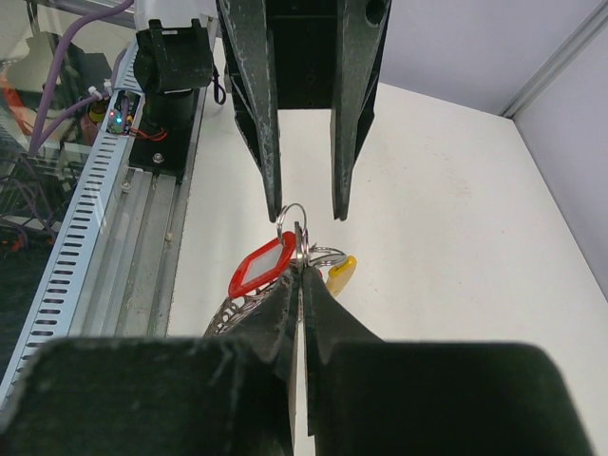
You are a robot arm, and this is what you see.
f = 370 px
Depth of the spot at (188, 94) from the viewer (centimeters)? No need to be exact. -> About 49 centimeters
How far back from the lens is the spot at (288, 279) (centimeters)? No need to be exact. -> About 13 centimeters
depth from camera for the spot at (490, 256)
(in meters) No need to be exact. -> About 0.60 meters
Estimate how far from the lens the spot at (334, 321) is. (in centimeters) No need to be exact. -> About 9 centimeters
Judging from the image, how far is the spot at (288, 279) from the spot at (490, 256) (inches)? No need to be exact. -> About 22 inches
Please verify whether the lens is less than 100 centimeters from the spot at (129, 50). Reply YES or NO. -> YES
